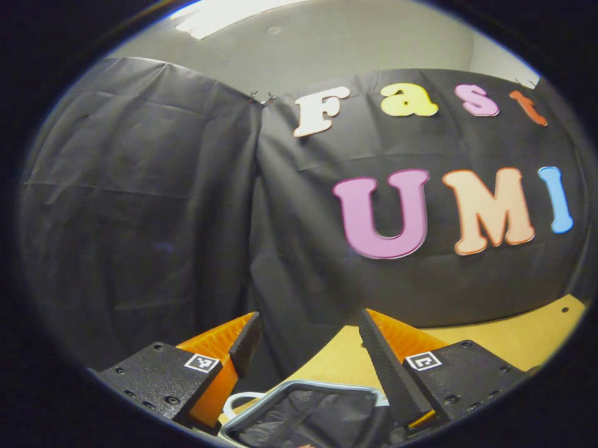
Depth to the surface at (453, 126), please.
Close to 441 mm.
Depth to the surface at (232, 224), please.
Close to 821 mm.
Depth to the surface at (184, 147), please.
Close to 649 mm.
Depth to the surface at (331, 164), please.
Close to 690 mm.
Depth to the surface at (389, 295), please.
Close to 584 mm.
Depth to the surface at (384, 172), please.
Close to 588 mm.
